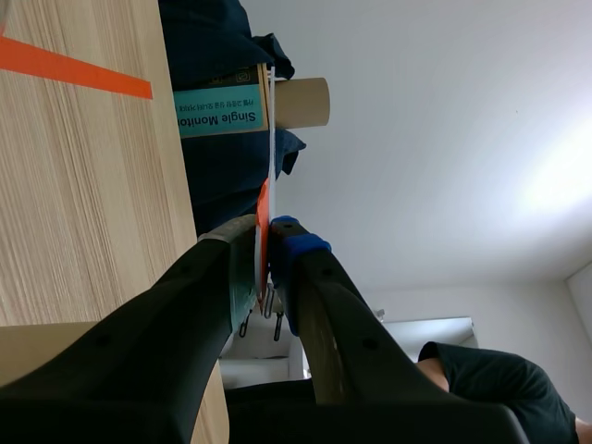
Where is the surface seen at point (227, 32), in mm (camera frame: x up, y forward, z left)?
(268, 514, 107)

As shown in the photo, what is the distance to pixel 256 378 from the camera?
2.254 meters

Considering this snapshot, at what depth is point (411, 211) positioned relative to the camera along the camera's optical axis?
1.723 m

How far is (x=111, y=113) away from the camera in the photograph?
1.103 feet

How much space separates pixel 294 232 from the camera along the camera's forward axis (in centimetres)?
11.4

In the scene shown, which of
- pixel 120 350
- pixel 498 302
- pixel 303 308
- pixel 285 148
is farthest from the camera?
pixel 498 302

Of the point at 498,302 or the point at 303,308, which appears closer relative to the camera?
the point at 303,308

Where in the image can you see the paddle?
(272, 119)

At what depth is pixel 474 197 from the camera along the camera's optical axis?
1629 millimetres

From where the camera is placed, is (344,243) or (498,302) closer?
(344,243)

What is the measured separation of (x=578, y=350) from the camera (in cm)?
222.3

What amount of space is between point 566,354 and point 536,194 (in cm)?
128.6

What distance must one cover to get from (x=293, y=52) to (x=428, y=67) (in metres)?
0.413

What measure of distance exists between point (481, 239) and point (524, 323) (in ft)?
2.832

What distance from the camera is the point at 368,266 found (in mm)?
2219

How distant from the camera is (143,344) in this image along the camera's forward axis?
64 mm

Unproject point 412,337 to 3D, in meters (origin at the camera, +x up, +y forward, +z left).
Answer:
(-0.850, 2.610, -0.801)

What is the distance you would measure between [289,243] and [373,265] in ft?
7.097
